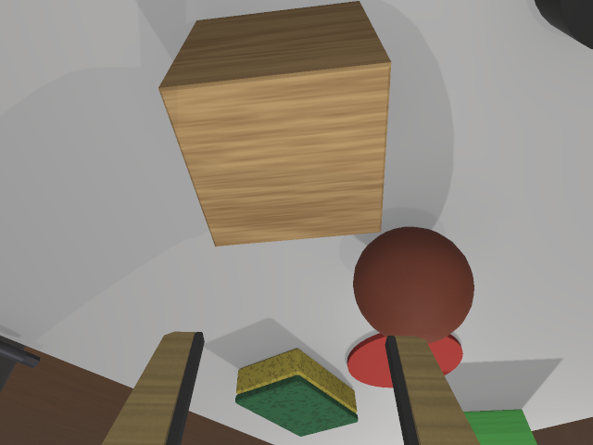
Could you say whether the ball at <413, 284> or the sponge at <296, 394> is closer to the end effector tips?
=> the ball
I'm aiming for pixel <391, 8>: left or right from here?
=> right
how much further forward from the gripper tips to pixel <497, 286>
Answer in metres. A rough figure will do.
=> 0.11 m
left or right of the jaws: the coaster at <374, 361>
=> right
Estimate depth: the cube at <283, 122>. Answer in metres. A rough figure will do.
=> 0.10 m
Determine how far the end effector tips are from pixel <570, 24>. Answer in metres. A rough figure will do.
=> 0.13 m
What's the horizontal offset of pixel <497, 286> from the tool tip in this view (metres)? A rough figure will do.
=> right 0.12 m
Does the TCP fall short of the coaster at <374, 361> after 0.2 m along its heading? Answer yes or no.
=> no
